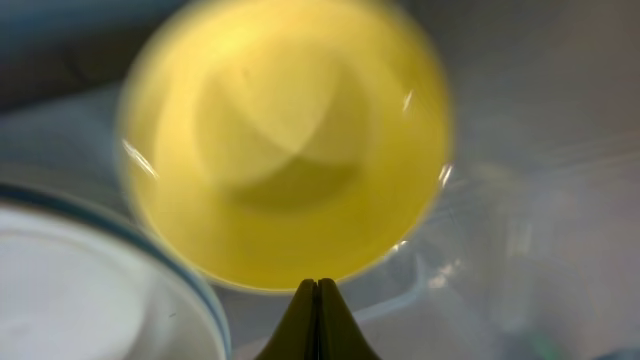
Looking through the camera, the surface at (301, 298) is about 8 cm away.
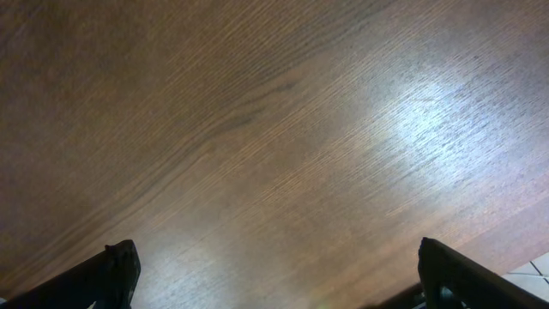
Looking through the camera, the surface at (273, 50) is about 23 cm away.
